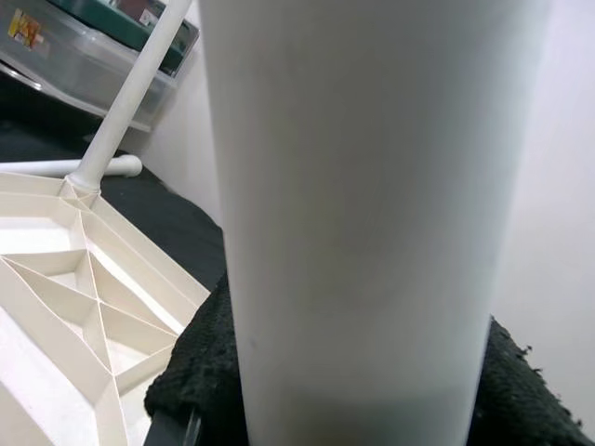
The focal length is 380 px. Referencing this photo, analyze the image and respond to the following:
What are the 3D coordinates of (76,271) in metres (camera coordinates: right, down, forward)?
(-0.254, 0.057, 0.428)

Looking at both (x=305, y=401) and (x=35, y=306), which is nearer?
(x=305, y=401)

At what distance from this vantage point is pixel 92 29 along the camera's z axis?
2.137ft

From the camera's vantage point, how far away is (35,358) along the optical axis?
0.318 m

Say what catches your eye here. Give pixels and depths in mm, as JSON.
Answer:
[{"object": "leg", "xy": [354, 232], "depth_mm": 50}]

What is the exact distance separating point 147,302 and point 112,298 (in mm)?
54

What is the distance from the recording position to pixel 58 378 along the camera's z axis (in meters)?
0.313

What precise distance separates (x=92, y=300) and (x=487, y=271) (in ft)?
1.288

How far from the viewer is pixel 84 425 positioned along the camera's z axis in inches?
11.50

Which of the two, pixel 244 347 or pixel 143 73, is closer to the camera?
pixel 244 347

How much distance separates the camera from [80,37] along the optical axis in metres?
0.635

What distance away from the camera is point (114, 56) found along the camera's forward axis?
0.705 m

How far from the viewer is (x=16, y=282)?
0.341 meters

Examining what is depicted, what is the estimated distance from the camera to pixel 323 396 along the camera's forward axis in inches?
2.37

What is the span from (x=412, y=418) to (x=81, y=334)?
379mm

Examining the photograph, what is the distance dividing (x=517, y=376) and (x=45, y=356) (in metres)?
0.375

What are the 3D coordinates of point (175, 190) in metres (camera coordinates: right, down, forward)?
(-0.307, -0.078, 0.935)

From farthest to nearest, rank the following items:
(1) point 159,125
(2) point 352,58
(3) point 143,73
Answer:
(1) point 159,125
(3) point 143,73
(2) point 352,58
